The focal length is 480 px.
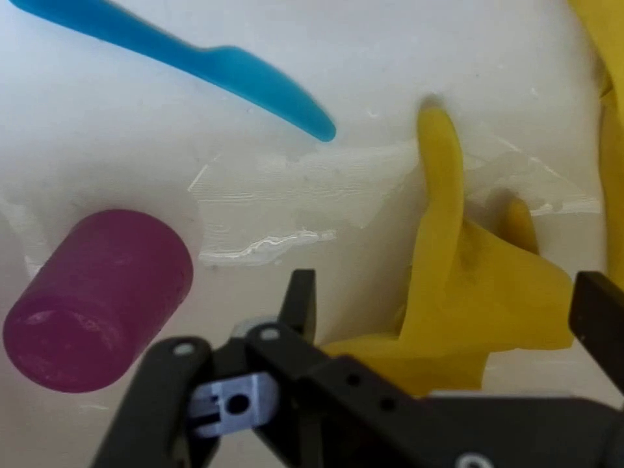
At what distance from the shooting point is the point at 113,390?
1.078ft

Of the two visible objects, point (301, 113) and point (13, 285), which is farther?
point (13, 285)

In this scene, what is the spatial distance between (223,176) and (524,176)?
18.2 cm

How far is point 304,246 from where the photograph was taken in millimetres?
299

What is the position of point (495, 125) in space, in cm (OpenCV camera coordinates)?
(10.8, -6.4, 27.3)

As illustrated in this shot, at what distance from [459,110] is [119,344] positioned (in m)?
0.22

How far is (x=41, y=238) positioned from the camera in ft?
0.96

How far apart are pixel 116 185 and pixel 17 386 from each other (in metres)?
0.15

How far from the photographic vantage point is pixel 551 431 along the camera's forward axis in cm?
8.3

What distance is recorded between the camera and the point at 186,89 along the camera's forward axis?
0.26m

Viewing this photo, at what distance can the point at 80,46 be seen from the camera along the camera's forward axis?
253 millimetres

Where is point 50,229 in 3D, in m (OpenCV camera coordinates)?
(-0.151, -0.003, 0.292)

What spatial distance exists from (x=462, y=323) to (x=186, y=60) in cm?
19.8

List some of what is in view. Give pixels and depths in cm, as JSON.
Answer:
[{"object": "purple cup", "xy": [101, 293], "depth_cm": 22.9}, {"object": "blue plastic knife", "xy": [205, 62], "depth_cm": 25.4}]

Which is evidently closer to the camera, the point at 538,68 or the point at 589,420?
the point at 589,420

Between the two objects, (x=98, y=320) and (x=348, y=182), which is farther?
(x=348, y=182)

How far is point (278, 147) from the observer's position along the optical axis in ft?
0.90

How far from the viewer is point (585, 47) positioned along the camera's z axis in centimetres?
25.6
